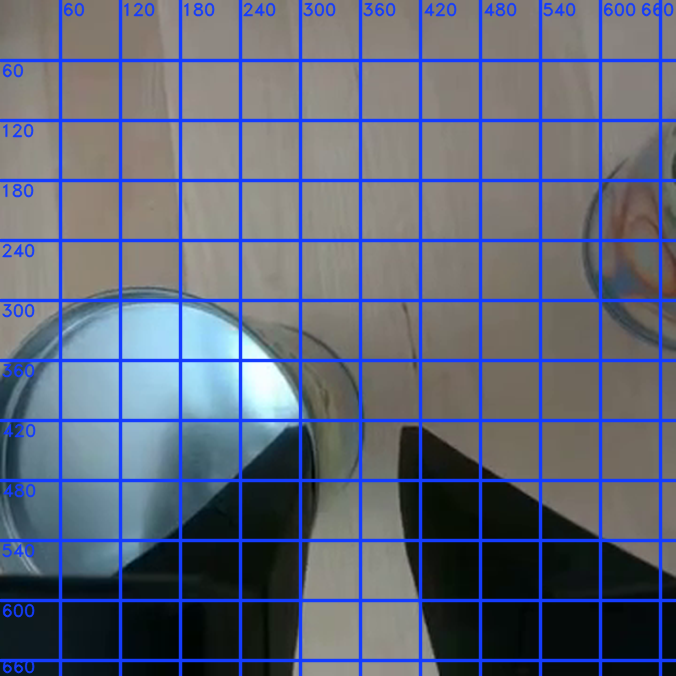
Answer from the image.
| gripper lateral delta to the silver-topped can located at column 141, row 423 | 3.9 cm to the left |
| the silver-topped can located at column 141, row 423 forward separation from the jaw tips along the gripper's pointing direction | 0.5 cm |
